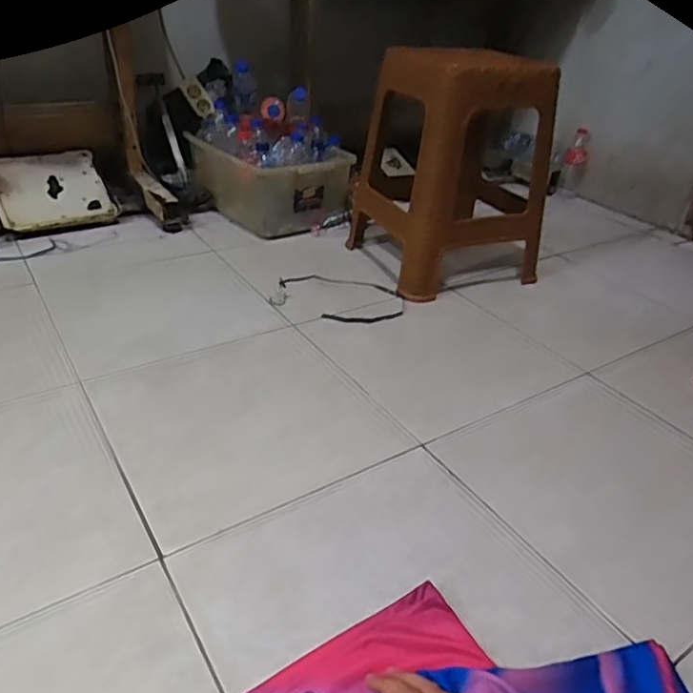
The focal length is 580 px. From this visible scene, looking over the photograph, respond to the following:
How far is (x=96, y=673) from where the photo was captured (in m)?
0.573

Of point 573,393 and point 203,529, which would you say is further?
point 573,393

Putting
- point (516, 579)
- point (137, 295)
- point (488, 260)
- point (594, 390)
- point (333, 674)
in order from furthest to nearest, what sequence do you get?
1. point (488, 260)
2. point (137, 295)
3. point (594, 390)
4. point (516, 579)
5. point (333, 674)

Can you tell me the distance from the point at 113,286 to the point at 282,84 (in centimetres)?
77.9

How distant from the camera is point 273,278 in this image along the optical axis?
1.252 metres

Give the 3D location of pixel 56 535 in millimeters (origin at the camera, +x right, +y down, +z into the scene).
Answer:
(-339, 221, 682)

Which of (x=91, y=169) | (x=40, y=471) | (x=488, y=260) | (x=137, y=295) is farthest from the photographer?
(x=91, y=169)

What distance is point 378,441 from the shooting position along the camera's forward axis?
86.5cm

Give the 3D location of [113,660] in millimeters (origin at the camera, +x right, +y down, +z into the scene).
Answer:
(-232, 313, 583)

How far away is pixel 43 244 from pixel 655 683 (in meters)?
1.367

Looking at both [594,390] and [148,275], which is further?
[148,275]

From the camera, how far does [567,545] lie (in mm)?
721

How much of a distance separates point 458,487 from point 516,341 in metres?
0.404

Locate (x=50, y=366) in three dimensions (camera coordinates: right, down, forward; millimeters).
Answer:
(-488, 33, 962)

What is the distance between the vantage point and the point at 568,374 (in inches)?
40.41

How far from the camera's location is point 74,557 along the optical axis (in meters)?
0.664

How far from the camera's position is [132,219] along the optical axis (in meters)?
1.466

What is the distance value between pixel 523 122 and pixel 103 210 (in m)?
1.222

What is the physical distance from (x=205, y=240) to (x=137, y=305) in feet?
1.106

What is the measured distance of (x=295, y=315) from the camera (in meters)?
1.147

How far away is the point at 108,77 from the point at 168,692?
4.427ft

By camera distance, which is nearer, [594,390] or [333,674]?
[333,674]

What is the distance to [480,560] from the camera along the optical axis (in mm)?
698
